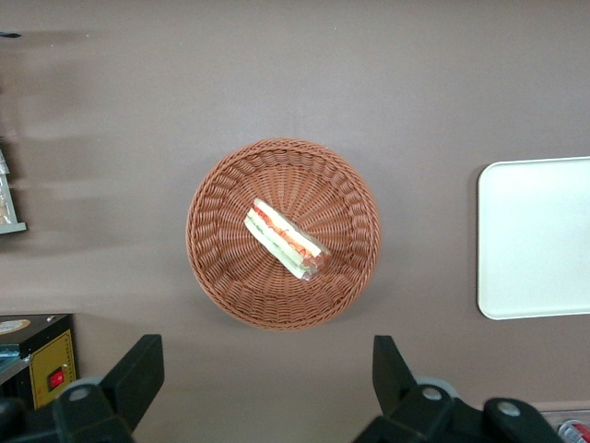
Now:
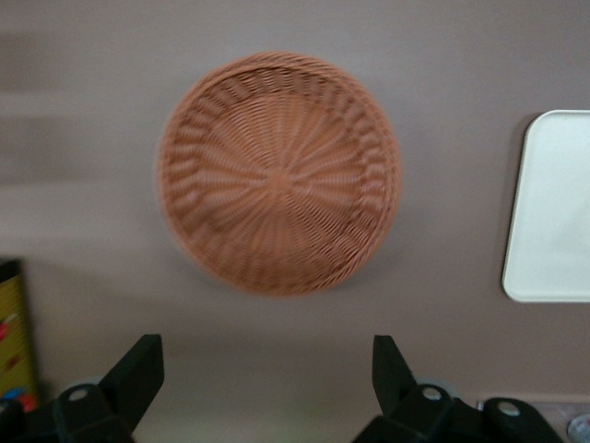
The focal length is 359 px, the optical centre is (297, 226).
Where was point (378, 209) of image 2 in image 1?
[365, 251]
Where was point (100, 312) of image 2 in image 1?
hidden
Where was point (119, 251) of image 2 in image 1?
[153, 302]
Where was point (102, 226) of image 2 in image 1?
[139, 282]
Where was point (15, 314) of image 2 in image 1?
[65, 364]
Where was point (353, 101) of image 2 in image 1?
[336, 169]
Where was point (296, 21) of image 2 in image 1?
[288, 111]
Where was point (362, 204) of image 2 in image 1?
[352, 248]
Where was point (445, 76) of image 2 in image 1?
[408, 142]
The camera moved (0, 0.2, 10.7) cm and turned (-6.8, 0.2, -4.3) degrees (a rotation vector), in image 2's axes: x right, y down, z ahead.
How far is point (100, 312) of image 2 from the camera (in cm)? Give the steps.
Match in image 1: hidden, so can't triangulate
Depth by eye ≈ 53.0 cm
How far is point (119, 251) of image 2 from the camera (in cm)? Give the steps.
Match in image 1: (153, 302)
Lens distortion: small
With the camera's turn undone = (153, 302) rotated by (6.8, -0.2, 4.3) degrees = (150, 248)
Parallax in x = 150 − 119 = 31 px
Pixels from centre = 150 − 297 = -147 px
Depth = (focal length × move right − pixels from centre × move ahead) / parallax = (359 × 0 − (-147) × 10.7) / 31 = (0 − (-1572.9)) / 31 = 1572.9 / 31 = 50.7 cm
